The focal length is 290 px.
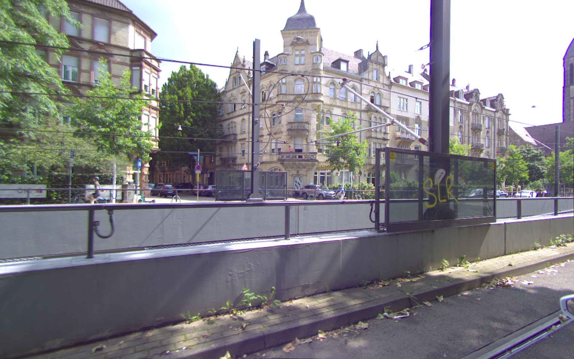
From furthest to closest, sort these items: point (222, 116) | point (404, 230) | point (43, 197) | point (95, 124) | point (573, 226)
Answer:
1. point (222, 116)
2. point (43, 197)
3. point (95, 124)
4. point (573, 226)
5. point (404, 230)

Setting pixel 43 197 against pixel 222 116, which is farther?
pixel 222 116

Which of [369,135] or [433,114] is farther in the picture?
[369,135]

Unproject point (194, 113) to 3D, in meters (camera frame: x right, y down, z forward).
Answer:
(-13.02, -9.00, 40.65)

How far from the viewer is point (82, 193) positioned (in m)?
19.7

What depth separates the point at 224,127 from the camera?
47.0 meters

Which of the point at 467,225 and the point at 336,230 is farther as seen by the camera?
the point at 336,230

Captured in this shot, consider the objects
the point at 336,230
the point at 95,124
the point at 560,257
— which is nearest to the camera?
the point at 560,257

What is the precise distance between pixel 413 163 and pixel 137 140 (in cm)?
4053

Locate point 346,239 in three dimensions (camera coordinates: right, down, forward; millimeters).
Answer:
(2768, 2721, 14335)

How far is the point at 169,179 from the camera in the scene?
65.2 meters

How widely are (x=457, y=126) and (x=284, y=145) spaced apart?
34857mm

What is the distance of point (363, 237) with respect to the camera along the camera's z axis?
14853mm

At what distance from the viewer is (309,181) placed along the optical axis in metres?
36.1

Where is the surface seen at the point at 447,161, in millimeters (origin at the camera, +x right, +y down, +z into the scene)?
(17787, -2162, 33121)

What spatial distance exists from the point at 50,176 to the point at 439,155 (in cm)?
2268

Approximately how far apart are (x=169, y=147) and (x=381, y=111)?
1521 inches

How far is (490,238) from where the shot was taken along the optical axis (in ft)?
19.0

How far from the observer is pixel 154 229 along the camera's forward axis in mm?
9942

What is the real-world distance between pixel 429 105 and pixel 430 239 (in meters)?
2.25

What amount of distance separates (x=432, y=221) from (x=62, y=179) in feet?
73.8

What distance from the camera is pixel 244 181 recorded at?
38.9 feet

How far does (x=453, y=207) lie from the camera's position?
501 cm
